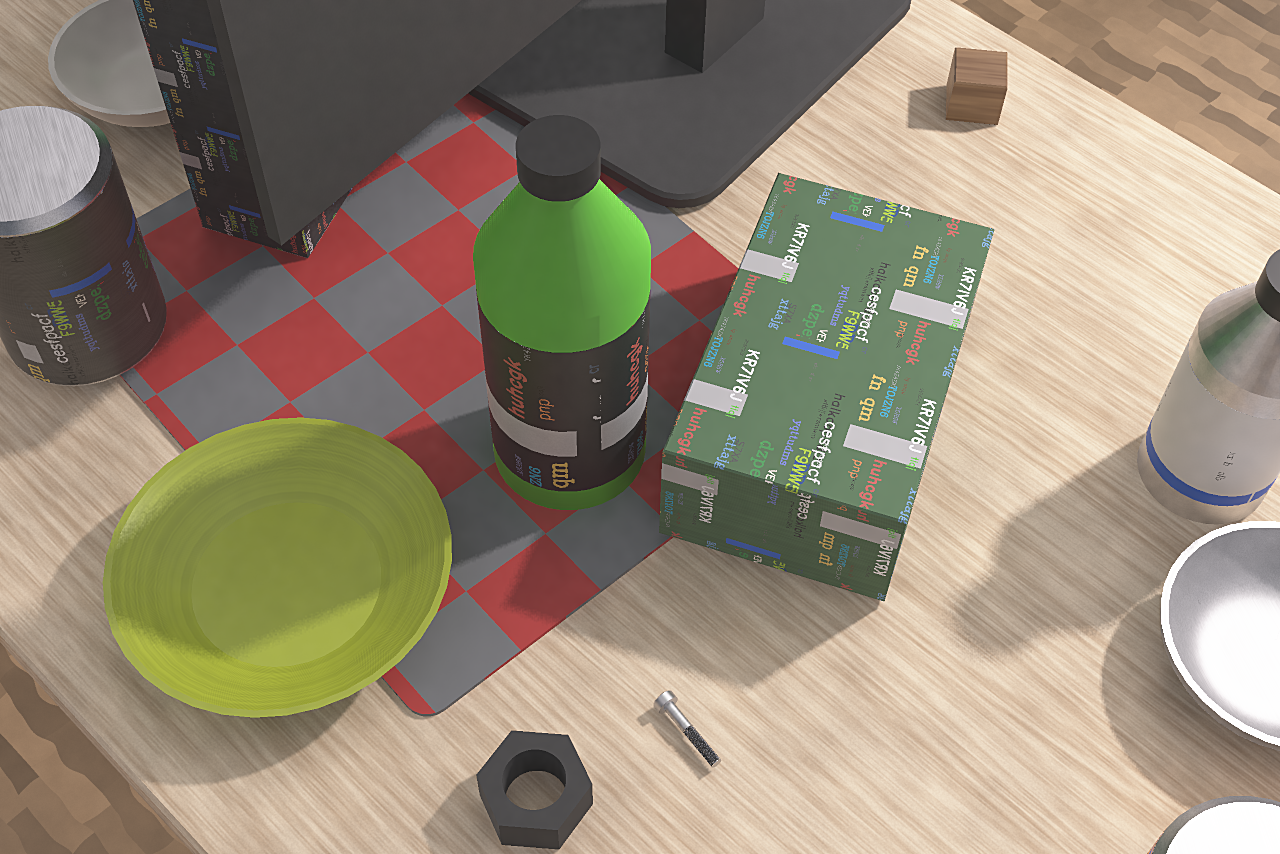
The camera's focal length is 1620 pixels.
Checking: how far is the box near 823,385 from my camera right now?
Somewhere near 0.669 m.
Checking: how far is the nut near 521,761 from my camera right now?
Somewhere near 0.630 m.
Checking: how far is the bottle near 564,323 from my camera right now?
Somewhere near 0.601 m.
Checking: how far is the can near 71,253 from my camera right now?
Somewhere near 0.673 m.
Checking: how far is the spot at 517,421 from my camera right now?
Somewhere near 0.663 m.
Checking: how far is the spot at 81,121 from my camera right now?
Somewhere near 0.686 m.
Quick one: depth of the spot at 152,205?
Looks like 0.810 m.
